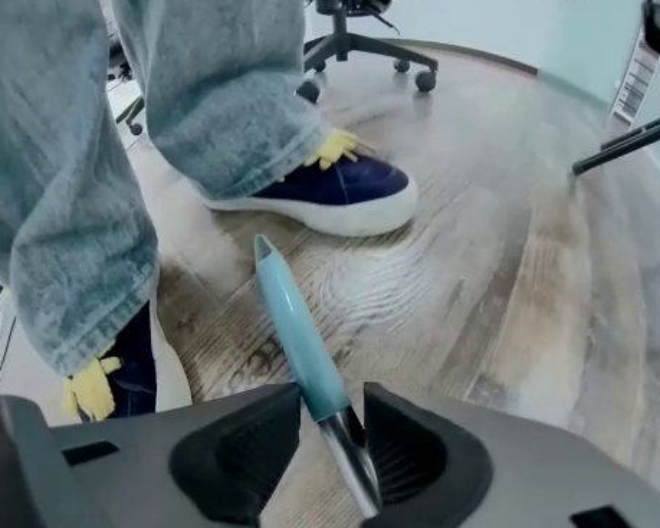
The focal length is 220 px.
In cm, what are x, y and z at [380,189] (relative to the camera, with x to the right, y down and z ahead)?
(4.4, -6.6, 18.5)

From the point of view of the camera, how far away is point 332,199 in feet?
0.62

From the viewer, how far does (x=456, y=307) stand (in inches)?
6.12

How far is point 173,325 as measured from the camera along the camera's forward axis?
175 mm

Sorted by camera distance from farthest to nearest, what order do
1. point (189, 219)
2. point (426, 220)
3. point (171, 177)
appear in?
point (171, 177) → point (189, 219) → point (426, 220)

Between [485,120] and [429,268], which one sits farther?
[485,120]

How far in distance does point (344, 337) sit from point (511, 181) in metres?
0.31

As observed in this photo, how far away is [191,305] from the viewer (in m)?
0.19

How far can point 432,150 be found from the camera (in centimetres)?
29.9

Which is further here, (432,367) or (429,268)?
(429,268)

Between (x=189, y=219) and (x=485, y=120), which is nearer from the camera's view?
(x=189, y=219)

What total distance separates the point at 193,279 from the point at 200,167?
0.11 m

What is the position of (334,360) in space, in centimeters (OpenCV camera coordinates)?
(0.3, 6.8, 14.5)

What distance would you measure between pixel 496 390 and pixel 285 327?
0.15 meters

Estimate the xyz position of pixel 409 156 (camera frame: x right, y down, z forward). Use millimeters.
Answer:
(115, -159, 293)

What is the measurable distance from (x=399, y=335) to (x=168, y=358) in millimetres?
179

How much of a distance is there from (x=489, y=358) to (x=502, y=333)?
0.03 meters

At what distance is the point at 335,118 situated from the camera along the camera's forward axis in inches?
16.10

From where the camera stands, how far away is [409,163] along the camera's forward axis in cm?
28.0

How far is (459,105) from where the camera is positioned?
0.44 m

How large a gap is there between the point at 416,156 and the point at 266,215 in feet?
0.75

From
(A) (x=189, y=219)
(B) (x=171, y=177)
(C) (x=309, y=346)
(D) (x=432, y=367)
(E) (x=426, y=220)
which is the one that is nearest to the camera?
(C) (x=309, y=346)

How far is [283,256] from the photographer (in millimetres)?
205
